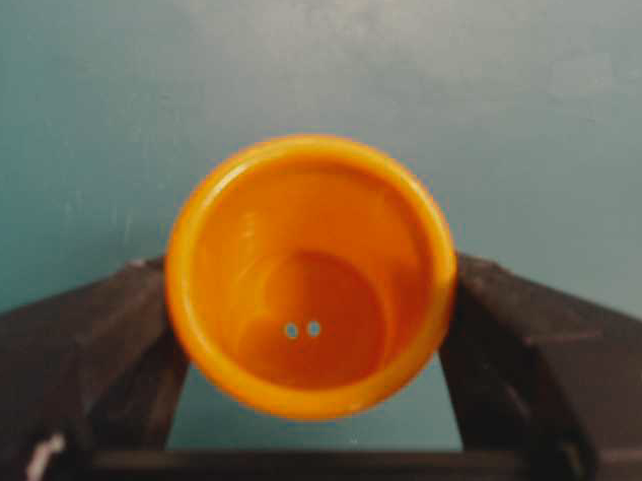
> Report the depth value at the cup at (x=310, y=275). I need it in inches. Answer in a sentence.
As far as I can tell, the cup at (x=310, y=275) is 6.3 inches from the camera.
> How far into the scene is the point at (x=114, y=114), counting from the camera, in inches? Answer in a sentence.
The z-distance from the camera to the point at (x=114, y=114) is 10.2 inches.
> Along the viewing direction, how far away is the point at (x=622, y=119), in inches? Answer in a sentence.
The camera is separated from the point at (x=622, y=119) by 10.1 inches.
> Compute the depth of the point at (x=340, y=89) in camera coordinates. I need it in inches. Answer in a sentence.
The z-distance from the camera to the point at (x=340, y=89) is 10.3 inches.
> Please give distance of the cup at (x=310, y=275) from the point at (x=192, y=172). I need it in inches. Answer in a sentence.
Between the cup at (x=310, y=275) and the point at (x=192, y=172), the distance is 4.2 inches.
> Tell me how far into the scene the point at (x=458, y=210) sits, measured from the camera. I need it in inches. Answer in a sentence.
The point at (x=458, y=210) is at a depth of 9.6 inches.
> In the actual world, the point at (x=458, y=210) is how far from the point at (x=622, y=119), in inches? Answer in a sentence.
The direct distance between the point at (x=458, y=210) and the point at (x=622, y=119) works out to 3.1 inches.
